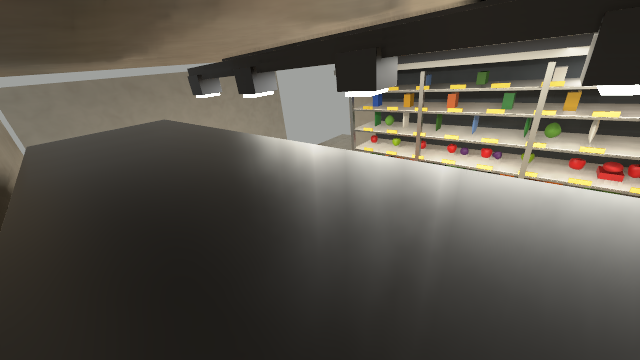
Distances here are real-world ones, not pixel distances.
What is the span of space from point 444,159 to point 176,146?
13.966 feet

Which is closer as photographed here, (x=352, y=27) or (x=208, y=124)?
(x=352, y=27)

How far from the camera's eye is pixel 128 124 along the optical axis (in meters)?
6.862

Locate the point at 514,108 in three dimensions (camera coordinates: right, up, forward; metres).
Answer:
(3.023, 1.111, 3.765)

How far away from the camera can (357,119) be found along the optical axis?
26.060 feet

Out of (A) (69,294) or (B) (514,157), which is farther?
(B) (514,157)

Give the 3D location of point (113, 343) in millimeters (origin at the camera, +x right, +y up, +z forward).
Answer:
(-309, -245, 363)

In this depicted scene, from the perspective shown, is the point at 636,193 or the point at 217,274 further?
the point at 636,193

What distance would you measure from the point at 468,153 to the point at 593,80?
4391 millimetres

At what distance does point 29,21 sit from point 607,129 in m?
5.937

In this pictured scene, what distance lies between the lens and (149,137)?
180.4cm

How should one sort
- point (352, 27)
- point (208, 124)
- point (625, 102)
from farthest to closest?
point (208, 124)
point (625, 102)
point (352, 27)

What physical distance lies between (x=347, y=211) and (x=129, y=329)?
46.8 centimetres

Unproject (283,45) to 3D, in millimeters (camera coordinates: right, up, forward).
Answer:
(-355, 1310, 2359)

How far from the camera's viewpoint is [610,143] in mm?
3288

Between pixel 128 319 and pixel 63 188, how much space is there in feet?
3.191

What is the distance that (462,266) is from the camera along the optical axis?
1.395 feet

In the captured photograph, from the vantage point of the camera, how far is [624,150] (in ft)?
10.002

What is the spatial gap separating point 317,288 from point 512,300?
29.5 centimetres

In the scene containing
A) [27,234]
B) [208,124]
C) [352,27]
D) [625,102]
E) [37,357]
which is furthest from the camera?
[208,124]

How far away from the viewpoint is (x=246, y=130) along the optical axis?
378.56 inches

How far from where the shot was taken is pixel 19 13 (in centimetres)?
72.8

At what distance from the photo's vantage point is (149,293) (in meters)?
0.443
